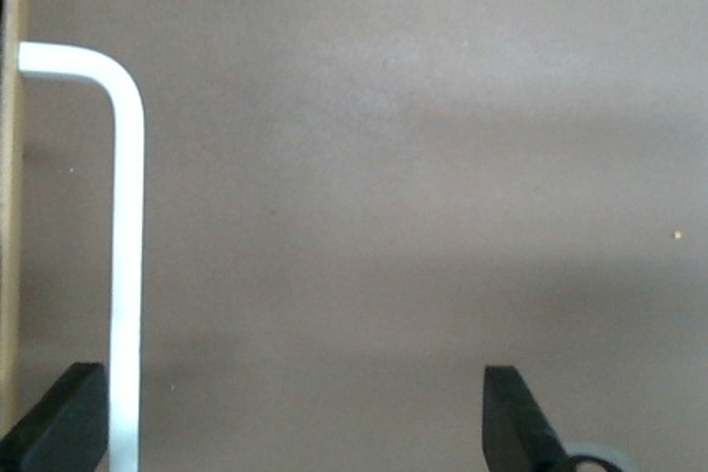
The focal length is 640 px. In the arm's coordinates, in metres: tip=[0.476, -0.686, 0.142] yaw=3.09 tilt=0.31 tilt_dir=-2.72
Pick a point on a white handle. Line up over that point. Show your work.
White handle: at (127, 283)
Where the gripper would land: (229, 303)
Offset right in the picture ≈ -0.041 m
Offset up in the picture ≈ 0.033 m
Picture right, in the arm's axes = (cos(yaw), sin(yaw)) = (cos(3.09), sin(3.09)) = (-0.999, 0.052)
Picture up, in the arm's axes = (-sin(yaw), cos(yaw)) = (-0.052, -0.999)
Move = offset right * picture right + offset up * picture up = -0.041 * (-0.999, 0.052) + 0.033 * (-0.052, -0.999) = (0.039, -0.035) m
Goal = tip + move = (0.476, -0.686) + (0.039, -0.035) = (0.515, -0.721) m
Length of the move = sqrt(0.039^2 + (-0.035)^2) = 0.052 m
Lined up to begin with (within 0.02 m)? 0.052 >= 0.02, so no
